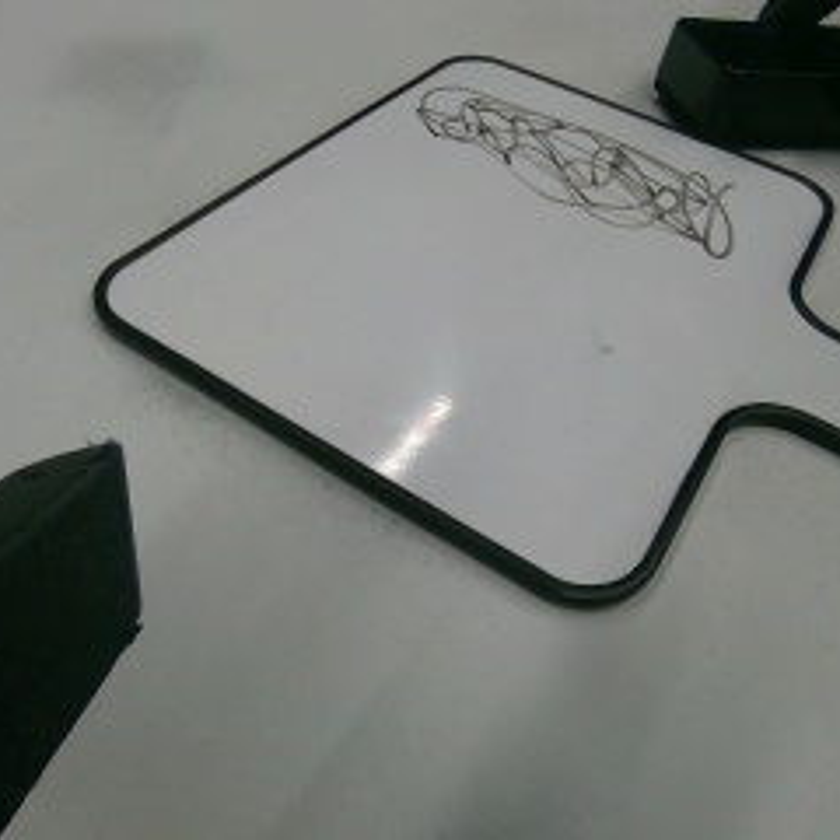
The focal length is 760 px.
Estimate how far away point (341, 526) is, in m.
0.168
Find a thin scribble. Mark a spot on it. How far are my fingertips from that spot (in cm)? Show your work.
Where the fingertips would meet: at (502, 470), depth ≈ 11.4 cm
Thin scribble: at (575, 166), depth ≈ 26.7 cm
Forward = object depth − fingertip depth = 26.7 − 11.4 = 15.3 cm
Right of the fingertips ≈ 3.9 cm
Down from the fingertips ≈ -9.7 cm
Straight-line distance = √(forward² + right² + down²) = √(15.3² + 3.9² + (-9.7)²) = 18.5 cm
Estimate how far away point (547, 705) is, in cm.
14.6
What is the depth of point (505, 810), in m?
0.134
